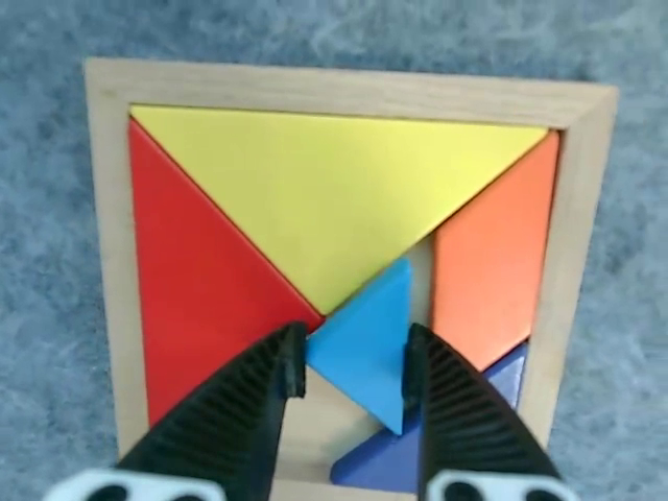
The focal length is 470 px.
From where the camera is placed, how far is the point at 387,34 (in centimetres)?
10.8

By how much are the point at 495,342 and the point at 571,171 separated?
4.7cm

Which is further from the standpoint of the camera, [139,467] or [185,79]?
[185,79]

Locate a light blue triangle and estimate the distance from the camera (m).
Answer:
[367,324], 0.113 m

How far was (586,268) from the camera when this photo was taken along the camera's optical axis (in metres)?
0.120

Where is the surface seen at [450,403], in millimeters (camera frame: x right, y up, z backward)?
(20, -30, -93)

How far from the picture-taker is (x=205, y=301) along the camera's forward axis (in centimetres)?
12.5

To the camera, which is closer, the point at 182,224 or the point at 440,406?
the point at 440,406

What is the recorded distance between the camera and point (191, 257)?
0.400 ft

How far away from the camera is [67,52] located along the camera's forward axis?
0.377ft

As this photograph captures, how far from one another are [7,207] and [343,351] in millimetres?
98

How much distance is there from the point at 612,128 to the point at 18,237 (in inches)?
6.07

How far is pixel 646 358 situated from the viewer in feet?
0.409

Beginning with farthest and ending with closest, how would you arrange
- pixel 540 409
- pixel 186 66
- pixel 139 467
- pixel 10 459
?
pixel 10 459
pixel 540 409
pixel 186 66
pixel 139 467

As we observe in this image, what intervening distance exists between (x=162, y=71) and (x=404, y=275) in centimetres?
7.3

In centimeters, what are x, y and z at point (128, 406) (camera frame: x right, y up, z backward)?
(-6.3, -4.5, -13.7)

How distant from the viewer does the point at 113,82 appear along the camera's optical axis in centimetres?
11.0

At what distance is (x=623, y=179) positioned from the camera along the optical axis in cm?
11.3
